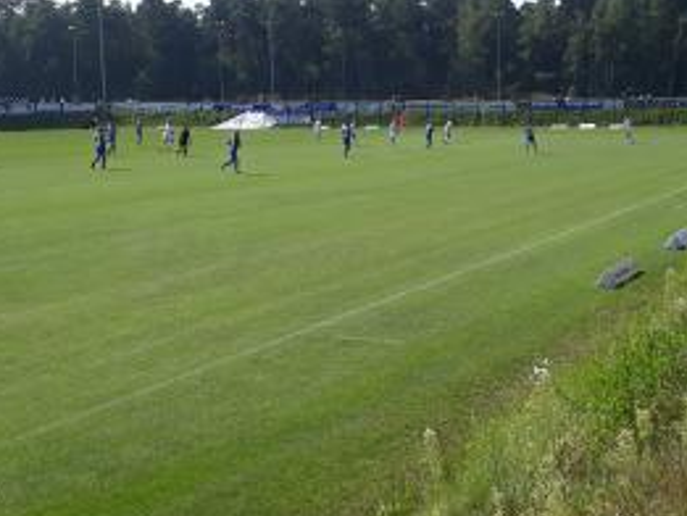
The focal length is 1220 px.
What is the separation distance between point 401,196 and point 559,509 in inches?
1108

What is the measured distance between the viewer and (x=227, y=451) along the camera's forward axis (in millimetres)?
10985

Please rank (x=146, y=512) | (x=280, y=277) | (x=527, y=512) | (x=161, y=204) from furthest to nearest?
(x=161, y=204) > (x=280, y=277) > (x=146, y=512) > (x=527, y=512)

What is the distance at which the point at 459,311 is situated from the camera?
685 inches

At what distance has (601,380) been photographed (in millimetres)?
9907

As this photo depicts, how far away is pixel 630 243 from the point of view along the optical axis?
24408 millimetres

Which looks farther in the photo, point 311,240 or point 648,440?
point 311,240

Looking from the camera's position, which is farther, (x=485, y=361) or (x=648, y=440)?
(x=485, y=361)

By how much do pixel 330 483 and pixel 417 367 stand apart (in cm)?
404

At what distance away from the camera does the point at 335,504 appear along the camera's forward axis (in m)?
9.71

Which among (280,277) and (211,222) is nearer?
(280,277)

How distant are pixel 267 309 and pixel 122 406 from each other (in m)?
5.26

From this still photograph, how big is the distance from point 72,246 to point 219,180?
57.1 feet

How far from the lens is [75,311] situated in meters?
17.5

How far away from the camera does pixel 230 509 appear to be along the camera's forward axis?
9.58 meters

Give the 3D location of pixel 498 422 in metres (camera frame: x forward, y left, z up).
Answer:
(10.94, -1.40, -1.48)

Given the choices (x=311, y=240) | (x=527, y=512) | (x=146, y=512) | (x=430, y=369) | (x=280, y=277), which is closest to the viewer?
(x=527, y=512)

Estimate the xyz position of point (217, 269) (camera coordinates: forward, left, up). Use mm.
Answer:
(21188, 2172, -208)

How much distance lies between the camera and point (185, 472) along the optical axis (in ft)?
34.3

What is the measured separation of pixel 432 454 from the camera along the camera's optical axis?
965 cm

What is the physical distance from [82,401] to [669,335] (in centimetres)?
596

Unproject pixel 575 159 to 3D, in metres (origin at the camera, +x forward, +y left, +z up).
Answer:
(52.46, -10.02, 4.26)

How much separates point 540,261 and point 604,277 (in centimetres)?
283
